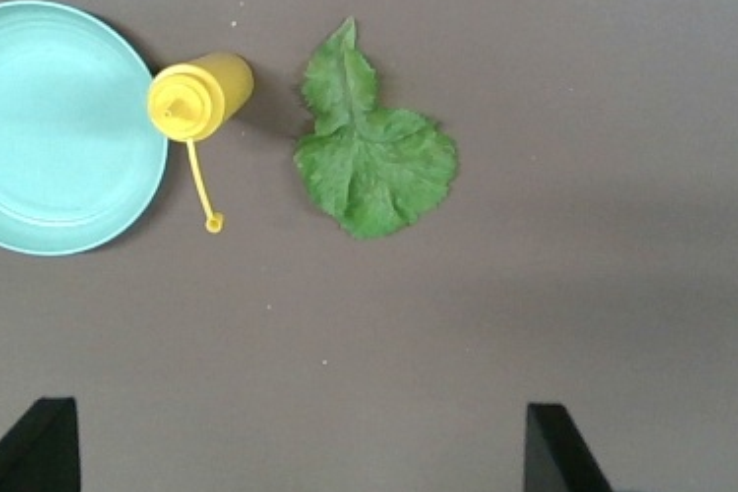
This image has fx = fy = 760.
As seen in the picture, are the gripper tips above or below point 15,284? below
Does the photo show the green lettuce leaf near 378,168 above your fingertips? yes
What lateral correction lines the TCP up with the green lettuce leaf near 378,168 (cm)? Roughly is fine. 3 cm right
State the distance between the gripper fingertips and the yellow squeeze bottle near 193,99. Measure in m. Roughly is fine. approx. 0.31 m
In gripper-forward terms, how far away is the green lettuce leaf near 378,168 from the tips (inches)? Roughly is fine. approx. 17 in
